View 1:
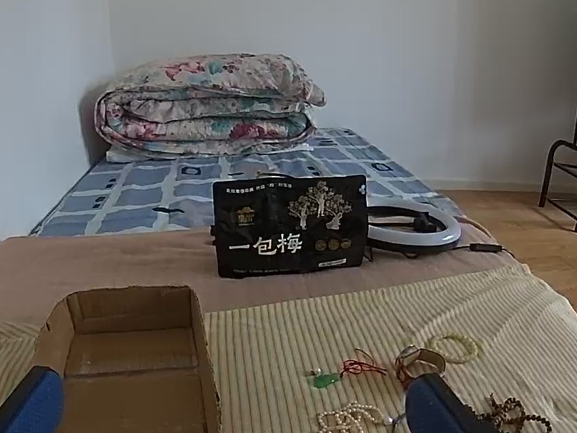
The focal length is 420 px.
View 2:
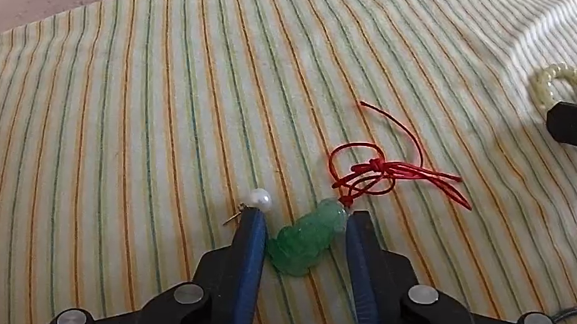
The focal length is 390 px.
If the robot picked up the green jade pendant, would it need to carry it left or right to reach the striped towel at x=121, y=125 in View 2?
left
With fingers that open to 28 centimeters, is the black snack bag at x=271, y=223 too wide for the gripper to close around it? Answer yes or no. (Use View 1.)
no
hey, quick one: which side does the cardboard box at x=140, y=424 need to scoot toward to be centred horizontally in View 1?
right
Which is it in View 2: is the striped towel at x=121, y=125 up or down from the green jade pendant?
up
